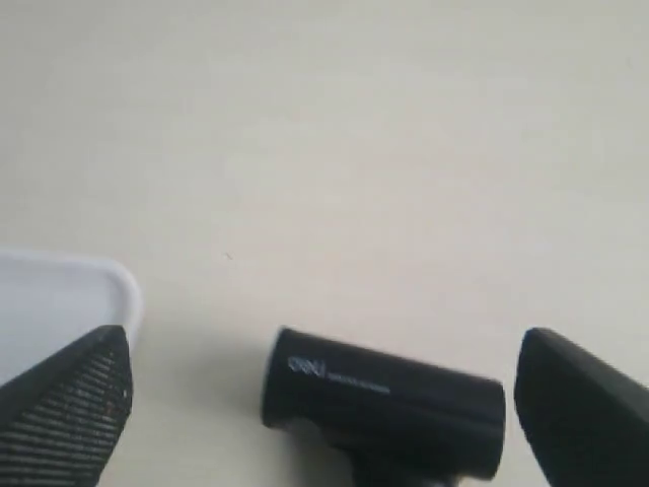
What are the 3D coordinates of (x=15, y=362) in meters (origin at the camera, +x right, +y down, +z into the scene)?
(-0.172, 0.078, 0.282)

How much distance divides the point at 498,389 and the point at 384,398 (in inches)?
3.51

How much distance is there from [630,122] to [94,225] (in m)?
0.345

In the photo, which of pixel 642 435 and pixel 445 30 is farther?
pixel 445 30

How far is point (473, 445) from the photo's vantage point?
0.611ft

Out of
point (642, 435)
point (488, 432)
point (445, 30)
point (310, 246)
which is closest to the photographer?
point (642, 435)

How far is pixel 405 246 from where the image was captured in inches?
11.57

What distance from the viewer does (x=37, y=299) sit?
298 millimetres

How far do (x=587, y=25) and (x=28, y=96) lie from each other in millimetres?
406

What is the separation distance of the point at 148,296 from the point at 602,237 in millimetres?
263

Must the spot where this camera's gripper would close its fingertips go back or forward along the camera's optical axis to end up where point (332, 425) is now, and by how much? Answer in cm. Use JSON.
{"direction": "forward", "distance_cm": 7.6}

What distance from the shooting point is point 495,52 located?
0.354 m

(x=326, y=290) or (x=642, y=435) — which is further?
(x=326, y=290)

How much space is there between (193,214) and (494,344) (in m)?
0.239

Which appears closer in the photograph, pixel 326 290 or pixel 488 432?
pixel 488 432

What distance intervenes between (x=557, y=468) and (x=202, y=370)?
212 mm

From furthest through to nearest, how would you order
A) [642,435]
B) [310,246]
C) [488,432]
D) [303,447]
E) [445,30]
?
[445,30] → [310,246] → [303,447] → [488,432] → [642,435]

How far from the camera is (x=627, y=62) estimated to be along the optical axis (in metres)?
0.340

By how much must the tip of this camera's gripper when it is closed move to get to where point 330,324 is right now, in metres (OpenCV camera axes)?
(0.002, 0.022, 0.154)

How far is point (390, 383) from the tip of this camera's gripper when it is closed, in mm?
85

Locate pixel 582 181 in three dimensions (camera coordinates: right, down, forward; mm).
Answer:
(156, -25, 304)

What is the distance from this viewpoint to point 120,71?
37.5cm

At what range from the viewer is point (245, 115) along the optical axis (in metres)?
0.348

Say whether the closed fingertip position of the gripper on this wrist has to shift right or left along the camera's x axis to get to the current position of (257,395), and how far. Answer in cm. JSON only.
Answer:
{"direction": "left", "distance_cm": 3.6}

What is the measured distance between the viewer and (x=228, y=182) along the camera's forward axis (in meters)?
0.324

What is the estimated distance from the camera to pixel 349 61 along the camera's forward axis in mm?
362

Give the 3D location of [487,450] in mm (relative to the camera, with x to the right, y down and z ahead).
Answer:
(60, 84, 186)
